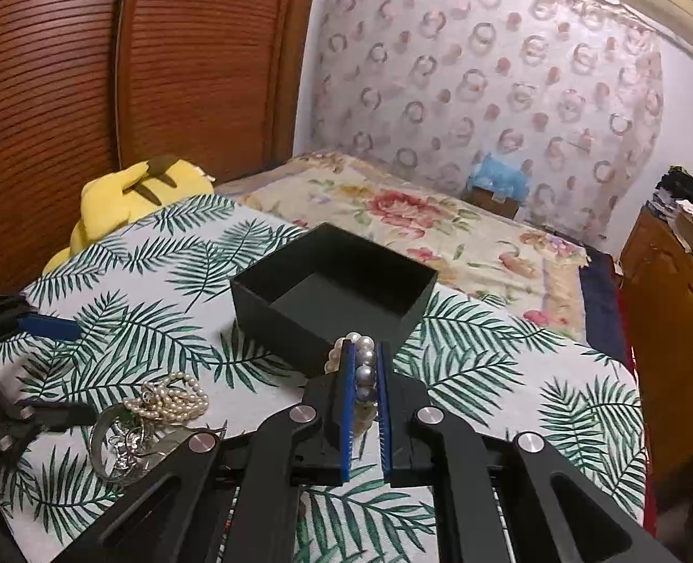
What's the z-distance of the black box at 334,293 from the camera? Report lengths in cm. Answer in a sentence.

Looking through the camera, the black box at 334,293 is about 33.0 centimetres away.

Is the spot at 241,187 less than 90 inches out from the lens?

Yes.

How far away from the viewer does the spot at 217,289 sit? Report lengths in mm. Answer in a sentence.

The estimated depth of the spot at 217,289 from the camera is 315 millimetres.

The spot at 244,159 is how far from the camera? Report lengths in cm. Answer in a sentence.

The camera sees the spot at 244,159 at a depth of 124.1 centimetres.

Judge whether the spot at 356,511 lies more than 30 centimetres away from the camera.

No.

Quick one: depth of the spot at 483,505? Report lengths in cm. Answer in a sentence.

The range from the camera to the spot at 483,505 is 4.8 centimetres.

